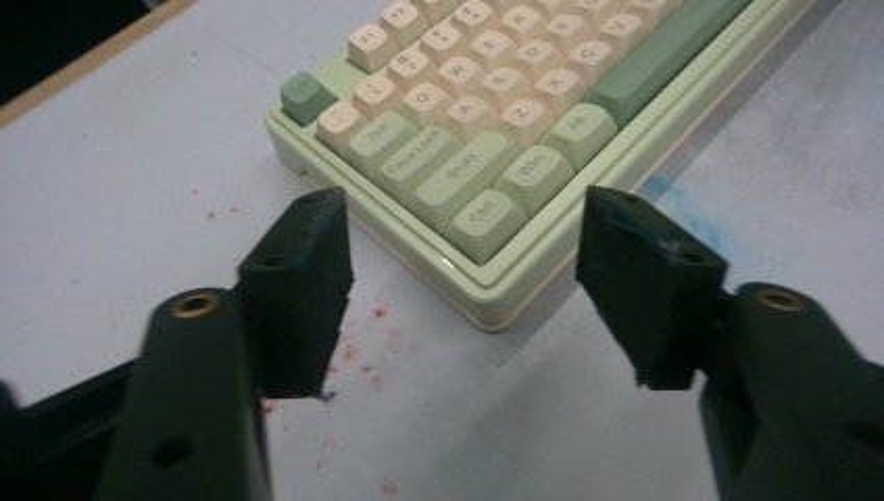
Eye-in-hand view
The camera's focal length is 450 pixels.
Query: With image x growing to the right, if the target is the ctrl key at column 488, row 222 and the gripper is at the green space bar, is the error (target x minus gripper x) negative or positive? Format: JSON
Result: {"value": "negative"}
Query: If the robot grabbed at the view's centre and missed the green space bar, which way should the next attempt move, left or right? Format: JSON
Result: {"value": "right"}
